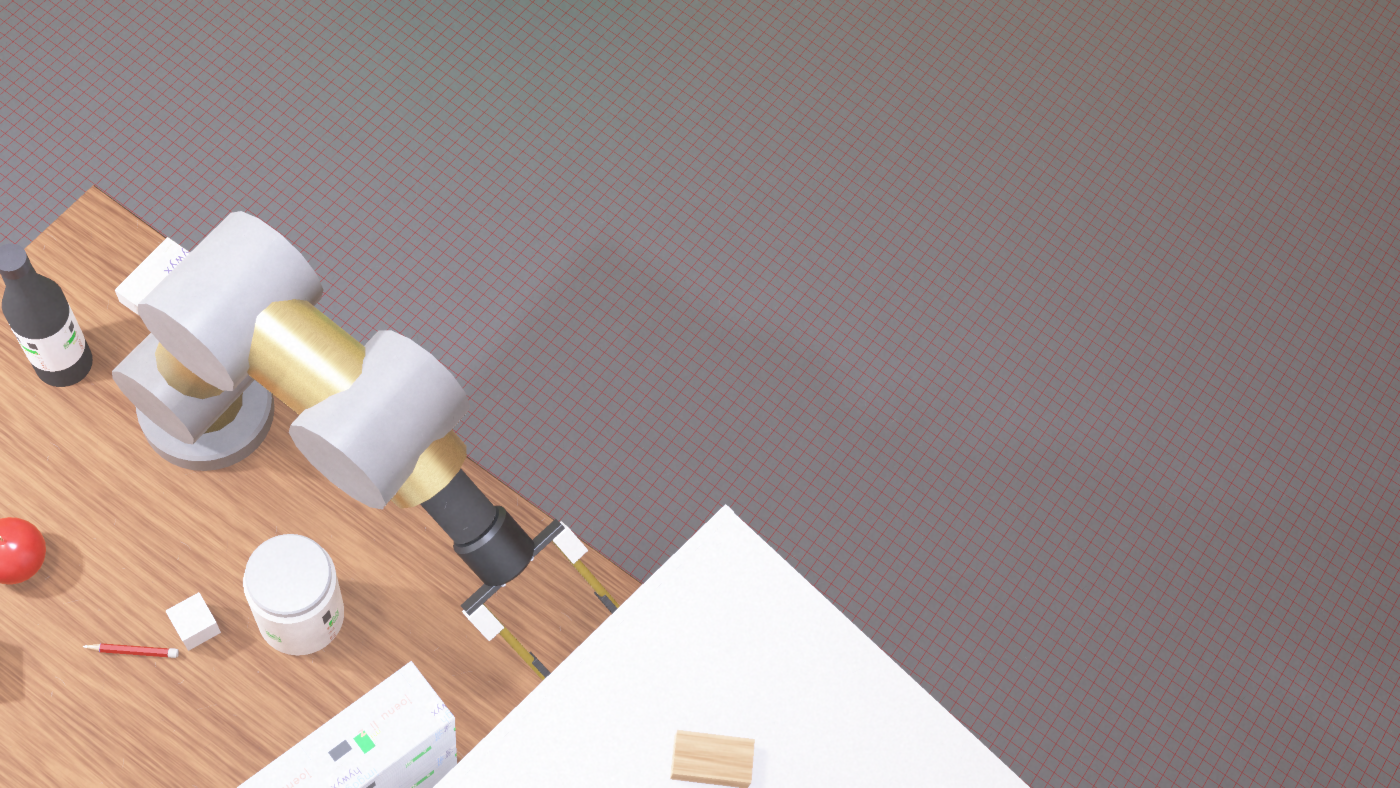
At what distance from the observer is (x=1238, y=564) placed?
288.8cm

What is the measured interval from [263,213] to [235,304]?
159.3 cm

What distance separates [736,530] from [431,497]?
1.075 feet

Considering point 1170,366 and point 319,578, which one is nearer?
point 319,578

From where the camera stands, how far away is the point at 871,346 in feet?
9.765

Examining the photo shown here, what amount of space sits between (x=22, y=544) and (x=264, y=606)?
0.274 m

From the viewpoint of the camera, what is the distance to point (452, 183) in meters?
3.011

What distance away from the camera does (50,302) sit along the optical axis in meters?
1.675

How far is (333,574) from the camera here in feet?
5.358

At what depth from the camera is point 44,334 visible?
1.696 m

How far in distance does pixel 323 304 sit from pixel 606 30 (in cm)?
76.6

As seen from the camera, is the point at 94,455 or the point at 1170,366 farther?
the point at 1170,366

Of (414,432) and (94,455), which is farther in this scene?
(94,455)

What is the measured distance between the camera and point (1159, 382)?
3.016 metres

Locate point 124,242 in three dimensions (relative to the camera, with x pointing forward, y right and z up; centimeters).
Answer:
(188.3, -63.8, 16.8)

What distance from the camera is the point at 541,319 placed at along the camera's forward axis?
2.921 meters

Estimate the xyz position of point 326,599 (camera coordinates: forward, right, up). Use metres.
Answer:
(1.622, -0.357, -0.196)
